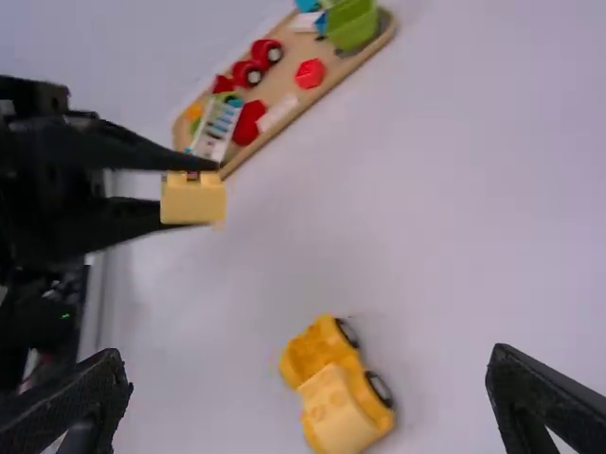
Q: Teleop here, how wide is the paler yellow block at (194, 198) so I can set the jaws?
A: 1.2 in
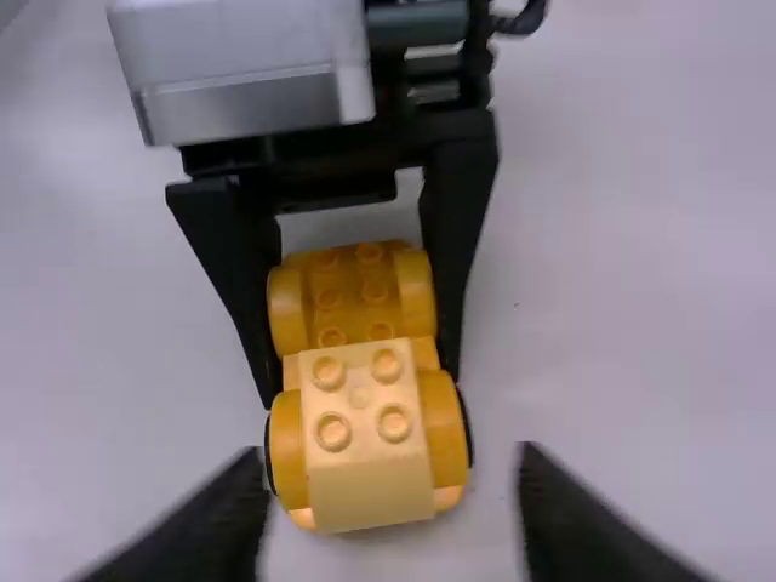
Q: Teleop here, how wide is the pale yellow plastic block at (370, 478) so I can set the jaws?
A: 1.2 in
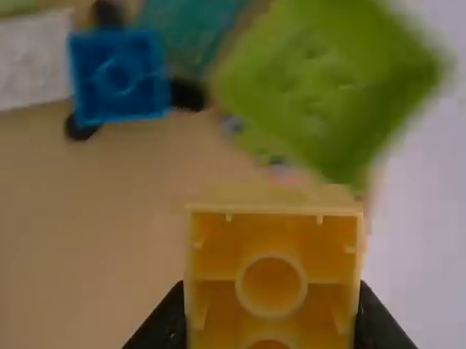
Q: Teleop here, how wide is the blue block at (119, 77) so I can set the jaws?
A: 1.4 in
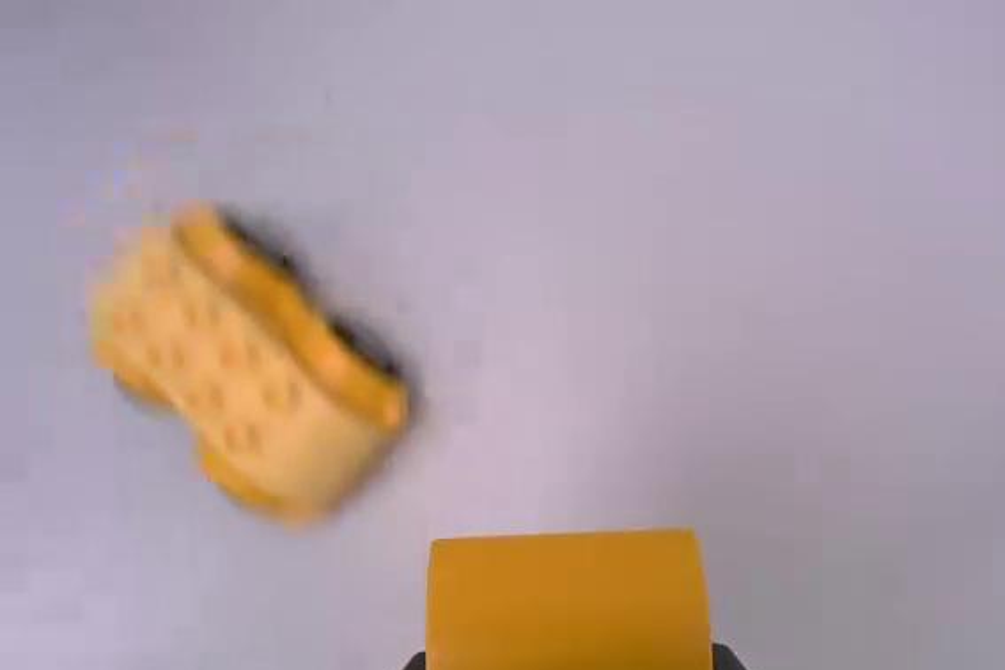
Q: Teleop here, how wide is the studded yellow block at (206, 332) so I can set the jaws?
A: 2.0 in
